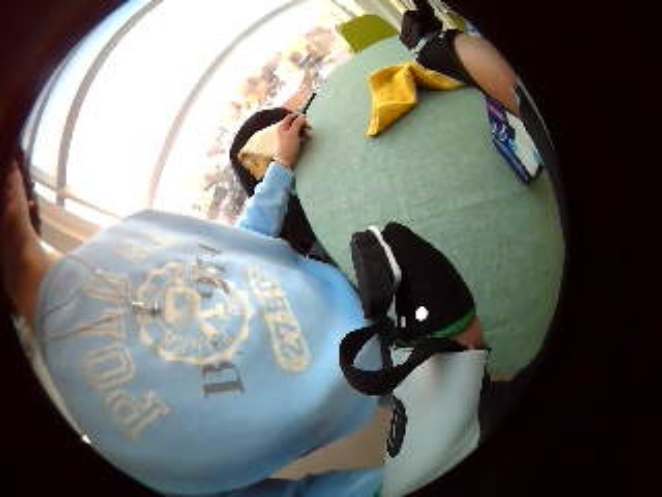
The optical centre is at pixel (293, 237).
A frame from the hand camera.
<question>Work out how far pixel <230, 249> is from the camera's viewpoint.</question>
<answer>0.249 m.</answer>
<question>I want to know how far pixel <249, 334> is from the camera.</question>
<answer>0.133 m.</answer>
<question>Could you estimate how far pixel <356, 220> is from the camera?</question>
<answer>0.217 m.</answer>
